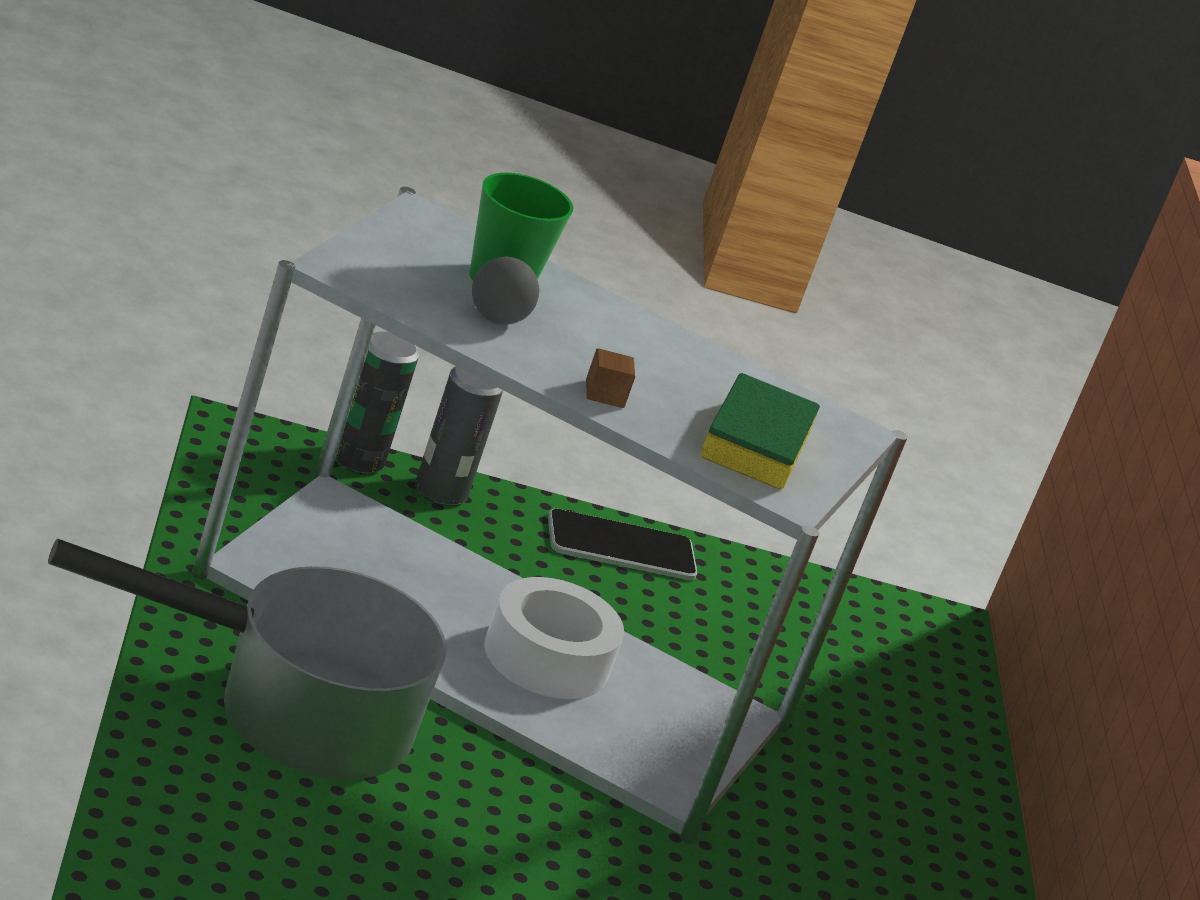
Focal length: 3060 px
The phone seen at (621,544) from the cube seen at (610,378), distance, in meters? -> ~0.47 metres
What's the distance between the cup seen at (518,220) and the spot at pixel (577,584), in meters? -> ~0.45 metres
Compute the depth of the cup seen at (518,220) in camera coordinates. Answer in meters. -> ~2.57 metres
